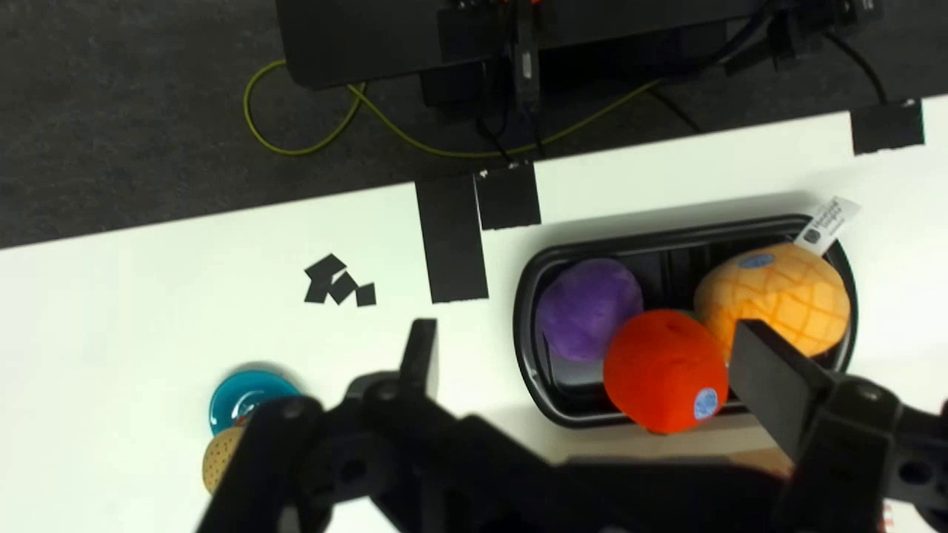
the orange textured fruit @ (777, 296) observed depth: 14 inches
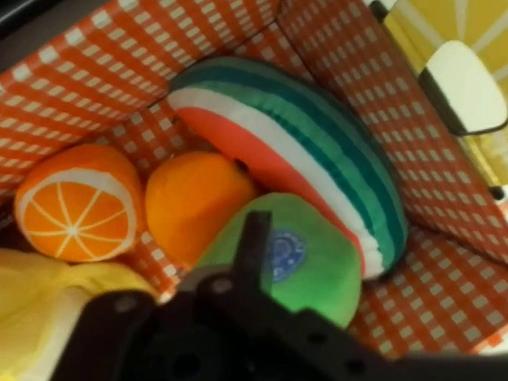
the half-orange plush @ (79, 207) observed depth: 9 inches
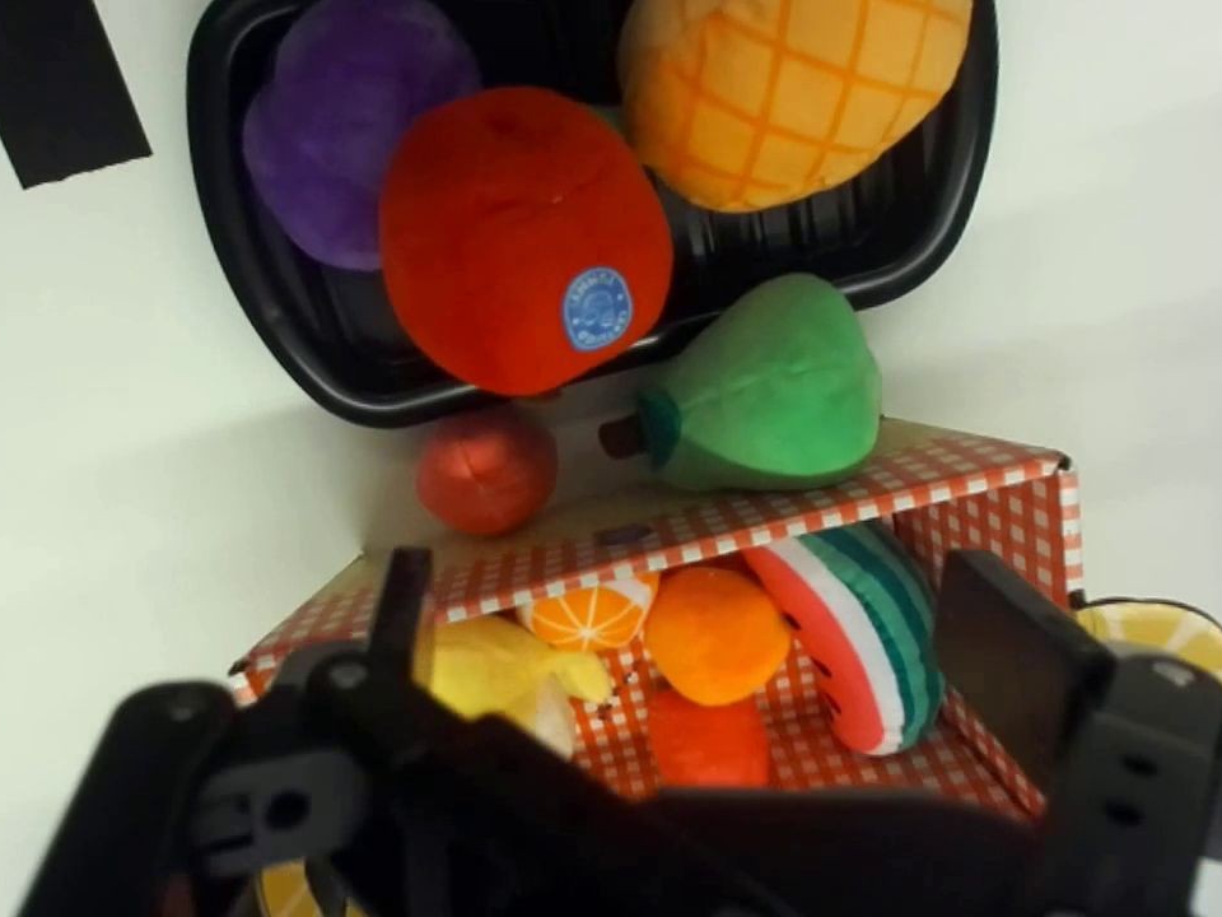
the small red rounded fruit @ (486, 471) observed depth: 13 inches
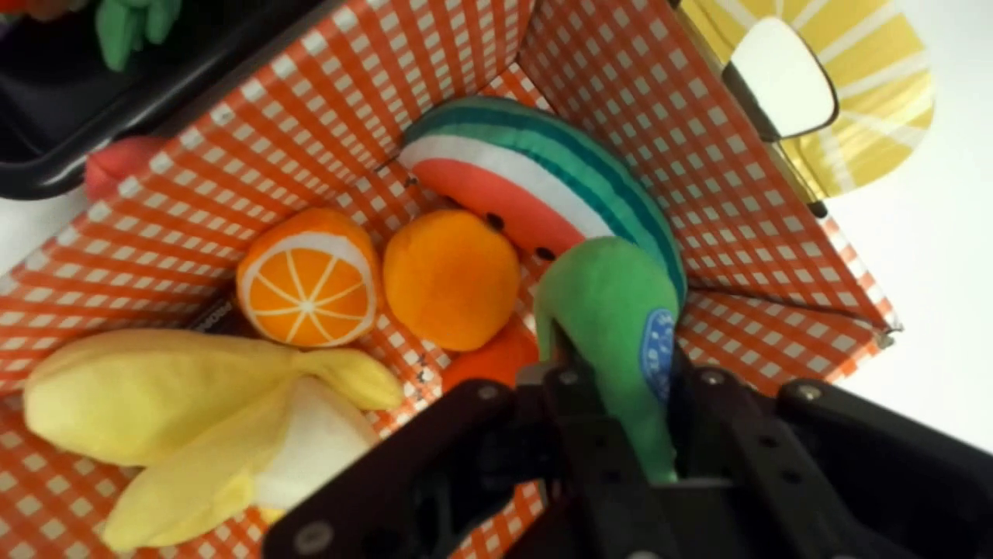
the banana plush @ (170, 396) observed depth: 7 inches
